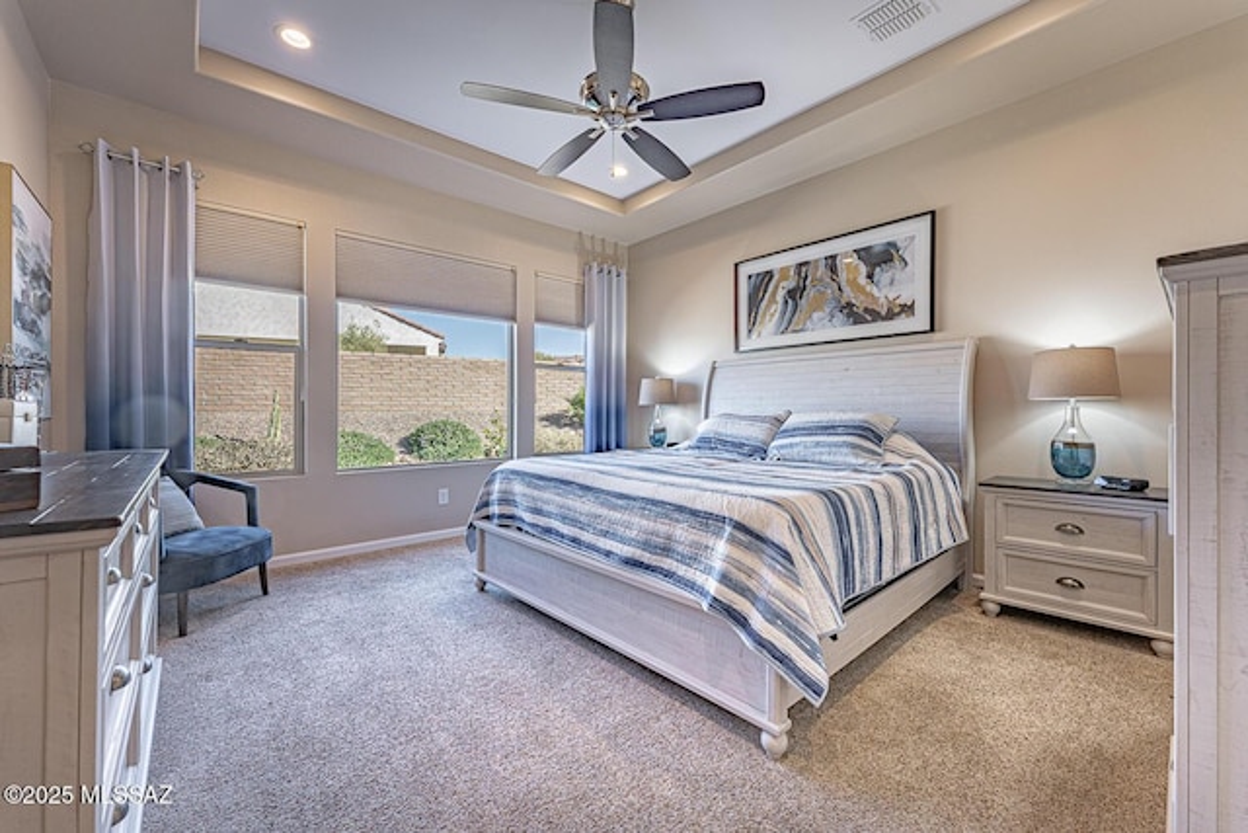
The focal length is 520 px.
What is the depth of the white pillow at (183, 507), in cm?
290.9
